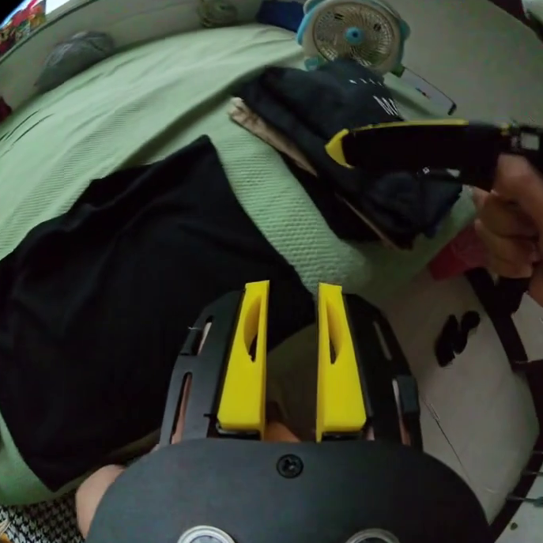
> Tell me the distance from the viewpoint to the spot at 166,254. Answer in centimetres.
The depth is 19.9 cm.
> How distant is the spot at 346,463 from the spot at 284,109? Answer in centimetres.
Best guess: 27.9 cm.
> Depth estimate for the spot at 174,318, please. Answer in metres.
Around 0.178 m.
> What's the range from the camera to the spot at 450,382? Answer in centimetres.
Roughly 66.4 cm from the viewpoint.
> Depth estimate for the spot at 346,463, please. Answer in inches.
1.6 in, roughly.
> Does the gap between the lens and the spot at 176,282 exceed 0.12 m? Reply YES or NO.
YES
